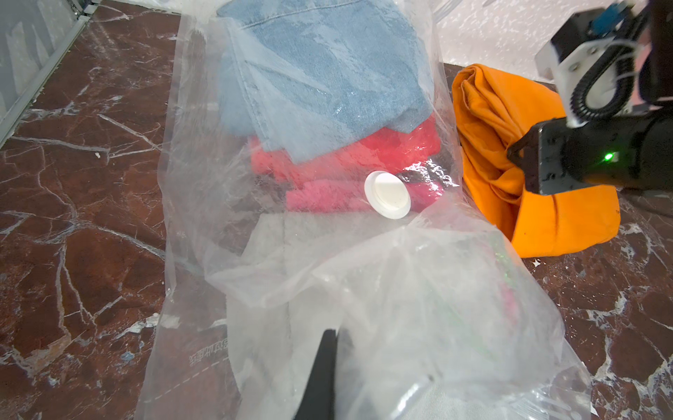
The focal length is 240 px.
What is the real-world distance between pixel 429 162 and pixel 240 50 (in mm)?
277

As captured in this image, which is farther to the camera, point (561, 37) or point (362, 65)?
point (362, 65)

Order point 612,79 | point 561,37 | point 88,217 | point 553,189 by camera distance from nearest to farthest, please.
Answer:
point 612,79 → point 561,37 → point 553,189 → point 88,217

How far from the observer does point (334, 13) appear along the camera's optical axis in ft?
0.987

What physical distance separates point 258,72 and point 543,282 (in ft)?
1.513

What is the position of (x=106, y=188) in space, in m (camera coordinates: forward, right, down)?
(0.279, -0.273, -0.022)

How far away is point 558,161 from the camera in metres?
0.226

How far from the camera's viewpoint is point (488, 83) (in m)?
0.347

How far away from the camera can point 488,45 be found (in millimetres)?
499

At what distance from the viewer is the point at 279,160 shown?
29.4 cm

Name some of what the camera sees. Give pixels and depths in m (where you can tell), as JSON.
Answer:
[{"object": "single vacuum bag", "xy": [193, 203], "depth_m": 0.290}, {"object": "clear crinkly plastic vacuum bag", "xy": [400, 272]}]

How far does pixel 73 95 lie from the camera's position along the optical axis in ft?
1.047

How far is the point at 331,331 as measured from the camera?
3.23 inches

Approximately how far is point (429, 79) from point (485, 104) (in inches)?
4.63

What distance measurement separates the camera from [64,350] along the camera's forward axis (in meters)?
0.217

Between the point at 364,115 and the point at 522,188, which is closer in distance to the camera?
the point at 364,115

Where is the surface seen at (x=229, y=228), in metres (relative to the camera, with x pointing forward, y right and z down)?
(0.282, -0.127, 0.022)

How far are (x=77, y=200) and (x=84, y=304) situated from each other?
0.115m
